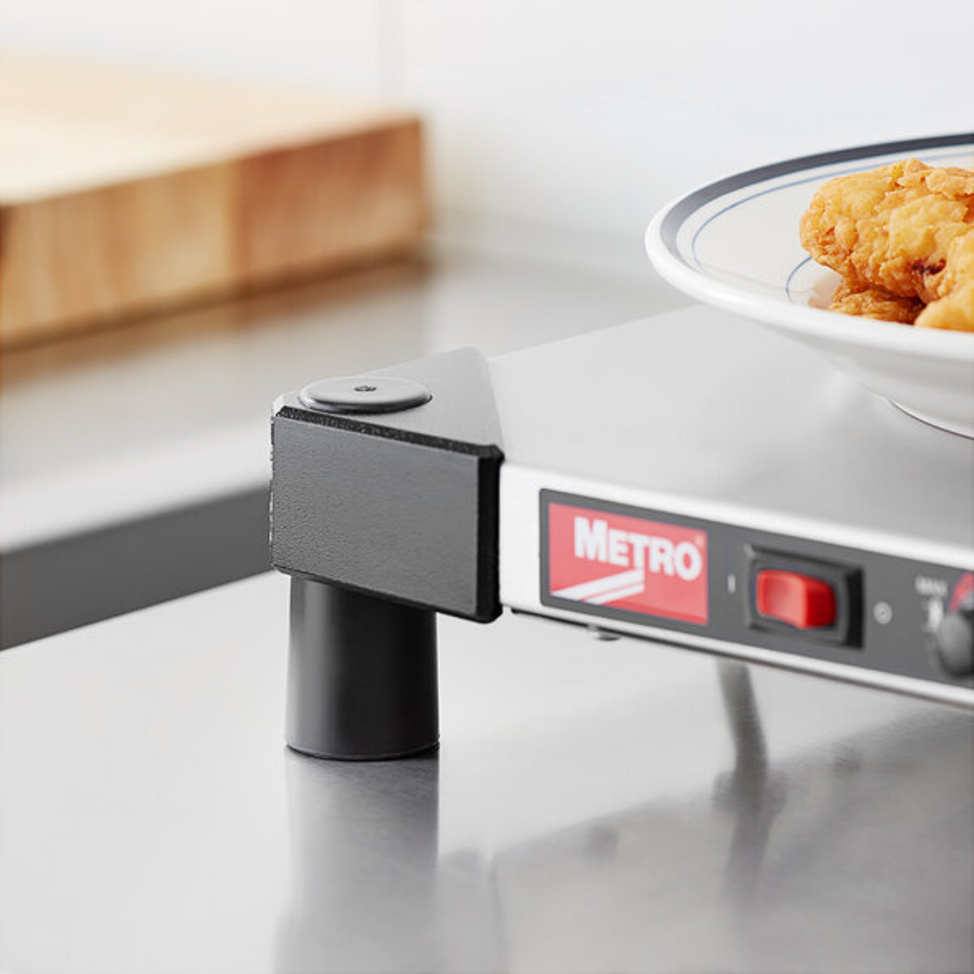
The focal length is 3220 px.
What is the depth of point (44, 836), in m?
0.844
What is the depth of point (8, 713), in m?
0.920
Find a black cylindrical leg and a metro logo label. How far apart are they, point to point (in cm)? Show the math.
Black cylindrical leg: pixel (359, 676), depth ≈ 86.3 cm
Metro logo label: pixel (627, 564), depth ≈ 77.1 cm
Difference across the image ≈ 7.5 cm
Depth difference = 86.3 - 77.1 = 9.2 cm
Total distance = √(difference across the image² + depth difference²) = √(7.5² + 9.2²) = 11.9 cm
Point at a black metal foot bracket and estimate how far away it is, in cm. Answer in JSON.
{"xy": [382, 544], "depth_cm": 80.7}
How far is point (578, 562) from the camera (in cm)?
77.7
